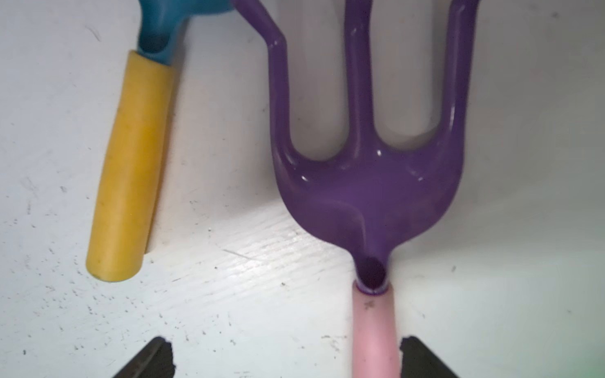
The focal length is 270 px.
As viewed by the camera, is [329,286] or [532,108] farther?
[329,286]

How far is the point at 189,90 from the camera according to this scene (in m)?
0.12

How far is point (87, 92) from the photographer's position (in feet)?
0.40

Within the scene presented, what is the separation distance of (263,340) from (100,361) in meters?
0.13

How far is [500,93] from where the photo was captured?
10.2 centimetres

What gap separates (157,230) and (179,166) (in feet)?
0.12

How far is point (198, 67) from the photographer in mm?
112

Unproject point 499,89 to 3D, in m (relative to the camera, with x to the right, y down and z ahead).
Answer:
(0.068, -0.032, 0.101)

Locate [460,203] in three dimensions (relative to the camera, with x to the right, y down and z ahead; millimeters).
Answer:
(62, 6, 115)

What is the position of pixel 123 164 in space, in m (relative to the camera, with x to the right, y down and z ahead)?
(-0.075, -0.010, 0.109)

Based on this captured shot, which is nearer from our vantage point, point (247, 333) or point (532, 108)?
point (532, 108)

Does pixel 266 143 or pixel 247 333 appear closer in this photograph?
pixel 266 143

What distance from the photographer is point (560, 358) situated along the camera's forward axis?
12.9cm

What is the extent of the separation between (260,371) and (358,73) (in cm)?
15.9

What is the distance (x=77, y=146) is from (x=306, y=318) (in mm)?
145

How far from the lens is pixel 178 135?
0.404ft

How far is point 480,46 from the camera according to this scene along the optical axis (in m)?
0.10

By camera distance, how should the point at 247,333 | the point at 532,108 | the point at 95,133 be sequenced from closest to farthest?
the point at 532,108
the point at 95,133
the point at 247,333

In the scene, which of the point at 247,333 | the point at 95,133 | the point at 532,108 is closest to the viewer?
the point at 532,108

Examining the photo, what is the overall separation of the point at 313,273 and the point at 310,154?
0.06 m

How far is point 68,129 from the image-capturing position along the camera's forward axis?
0.13m

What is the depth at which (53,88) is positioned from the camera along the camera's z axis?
0.410ft

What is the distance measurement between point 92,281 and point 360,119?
7.09 inches
